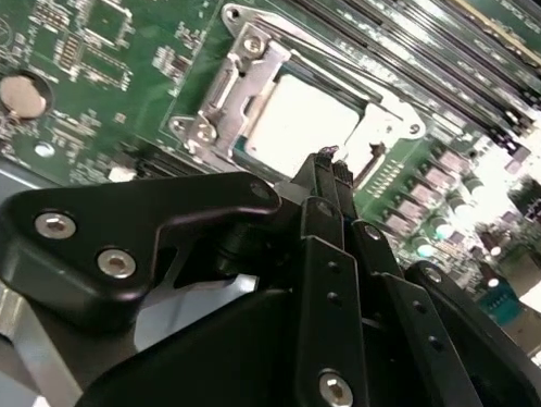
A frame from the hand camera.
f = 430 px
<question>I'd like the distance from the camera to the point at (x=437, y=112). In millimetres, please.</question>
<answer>The range from the camera to the point at (x=437, y=112) is 191 mm.</answer>
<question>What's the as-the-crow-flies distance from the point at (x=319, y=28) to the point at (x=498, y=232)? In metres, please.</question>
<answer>The segment joining the point at (x=319, y=28) and the point at (x=498, y=232) has a length of 0.140 m.</answer>
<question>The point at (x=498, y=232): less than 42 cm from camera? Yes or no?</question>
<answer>yes</answer>
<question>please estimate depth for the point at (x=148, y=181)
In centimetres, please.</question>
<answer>In camera coordinates, the point at (x=148, y=181) has a depth of 9.7 cm.</answer>
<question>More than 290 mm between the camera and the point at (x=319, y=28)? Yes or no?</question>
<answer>no</answer>
